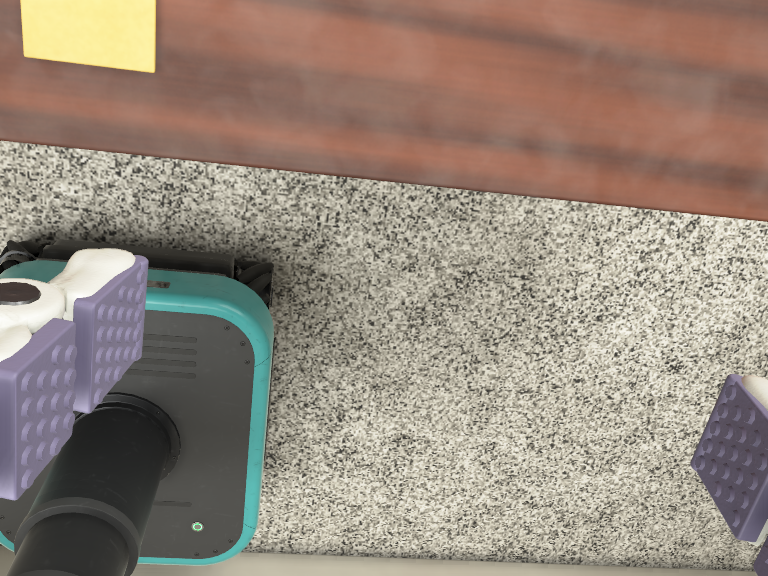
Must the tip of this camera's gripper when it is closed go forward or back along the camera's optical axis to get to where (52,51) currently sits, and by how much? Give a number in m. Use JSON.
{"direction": "forward", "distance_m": 0.309}

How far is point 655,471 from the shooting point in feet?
5.455

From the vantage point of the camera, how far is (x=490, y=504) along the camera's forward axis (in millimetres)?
1663

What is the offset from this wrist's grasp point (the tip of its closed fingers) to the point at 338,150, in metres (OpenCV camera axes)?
(-0.040, -0.109, 0.354)

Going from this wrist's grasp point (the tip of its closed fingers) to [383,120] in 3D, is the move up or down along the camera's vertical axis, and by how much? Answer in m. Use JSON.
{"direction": "up", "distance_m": 0.129}

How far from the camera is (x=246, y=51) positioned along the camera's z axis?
0.470 meters

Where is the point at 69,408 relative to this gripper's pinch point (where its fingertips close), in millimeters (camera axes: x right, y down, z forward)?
(-61, 4, -29)

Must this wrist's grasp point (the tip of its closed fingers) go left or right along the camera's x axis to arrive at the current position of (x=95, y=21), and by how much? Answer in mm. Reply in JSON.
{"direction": "left", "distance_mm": 187}

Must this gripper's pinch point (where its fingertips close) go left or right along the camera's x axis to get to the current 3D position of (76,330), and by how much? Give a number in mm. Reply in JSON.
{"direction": "left", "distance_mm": 61}

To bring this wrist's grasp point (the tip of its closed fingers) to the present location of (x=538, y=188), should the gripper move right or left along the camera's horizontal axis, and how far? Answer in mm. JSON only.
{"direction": "right", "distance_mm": 102}

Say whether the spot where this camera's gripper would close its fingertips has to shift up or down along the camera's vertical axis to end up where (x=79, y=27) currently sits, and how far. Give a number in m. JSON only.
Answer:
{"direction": "up", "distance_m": 0.176}

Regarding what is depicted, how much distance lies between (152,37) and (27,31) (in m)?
0.075

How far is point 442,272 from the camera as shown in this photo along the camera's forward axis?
1.409 m

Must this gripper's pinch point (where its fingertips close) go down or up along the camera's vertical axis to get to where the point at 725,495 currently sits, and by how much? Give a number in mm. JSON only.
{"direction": "down", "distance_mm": 24}

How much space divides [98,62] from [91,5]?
0.034 meters

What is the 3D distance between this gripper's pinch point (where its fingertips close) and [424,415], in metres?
1.421

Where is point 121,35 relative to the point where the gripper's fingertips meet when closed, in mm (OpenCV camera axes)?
(-173, -173, 309)

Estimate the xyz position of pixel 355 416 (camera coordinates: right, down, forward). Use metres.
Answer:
(-0.060, 0.268, 1.532)

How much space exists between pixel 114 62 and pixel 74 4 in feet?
0.128

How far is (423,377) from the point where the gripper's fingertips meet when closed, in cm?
136.9
